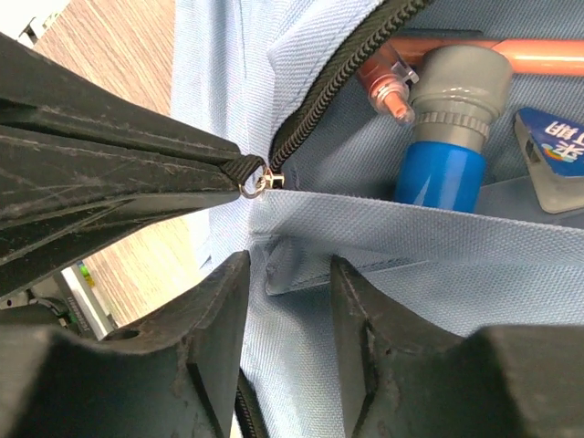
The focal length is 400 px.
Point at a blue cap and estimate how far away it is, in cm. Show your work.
Pixel: (442, 171)
Edges: (401, 169), (481, 181)
Span in pixels = √((481 − 401)² + (181 − 169)²) = 81 px
Real span ≈ 2.6 cm
Depth = focal length × real span ÷ span in pixels = 400 × 2.6 ÷ 81 = 12.8 cm
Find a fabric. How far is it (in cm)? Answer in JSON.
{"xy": [307, 225], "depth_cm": 12.1}
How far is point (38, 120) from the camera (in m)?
0.071
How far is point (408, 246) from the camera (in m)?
0.116
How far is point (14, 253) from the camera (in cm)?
8.7
